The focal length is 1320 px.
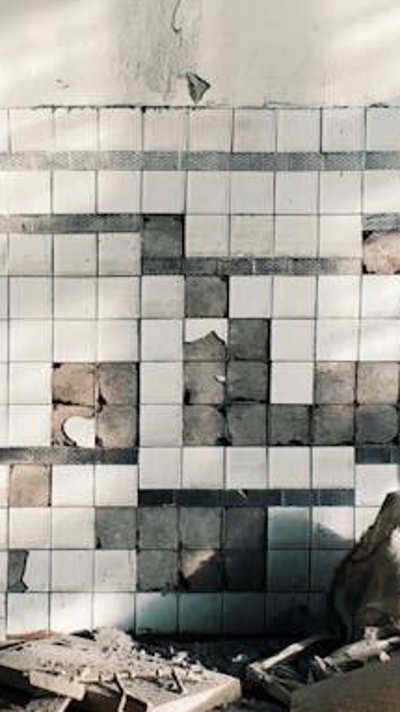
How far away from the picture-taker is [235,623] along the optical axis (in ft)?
16.9

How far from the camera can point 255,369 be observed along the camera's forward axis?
5072 mm

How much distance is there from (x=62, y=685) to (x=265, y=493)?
3.64 feet

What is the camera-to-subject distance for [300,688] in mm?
4432

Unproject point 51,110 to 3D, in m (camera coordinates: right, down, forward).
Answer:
(-0.56, -0.92, 4.93)

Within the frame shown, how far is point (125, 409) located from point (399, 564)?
1.17 metres

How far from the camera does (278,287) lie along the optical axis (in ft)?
16.6

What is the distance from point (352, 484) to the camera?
5150 millimetres

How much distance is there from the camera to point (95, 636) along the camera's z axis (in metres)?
5.02

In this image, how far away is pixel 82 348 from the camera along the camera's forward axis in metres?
5.00

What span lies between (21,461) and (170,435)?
0.58 meters

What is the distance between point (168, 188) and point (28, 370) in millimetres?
867

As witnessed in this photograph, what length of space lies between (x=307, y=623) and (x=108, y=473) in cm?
96

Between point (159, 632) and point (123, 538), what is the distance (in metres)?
0.40

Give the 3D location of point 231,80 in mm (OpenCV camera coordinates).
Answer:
(118, -1037, 4994)

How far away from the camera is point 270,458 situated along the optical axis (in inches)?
201

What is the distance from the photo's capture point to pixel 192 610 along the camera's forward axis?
5126 millimetres

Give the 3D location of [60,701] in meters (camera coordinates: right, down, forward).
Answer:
(-0.48, 1.18, 4.49)
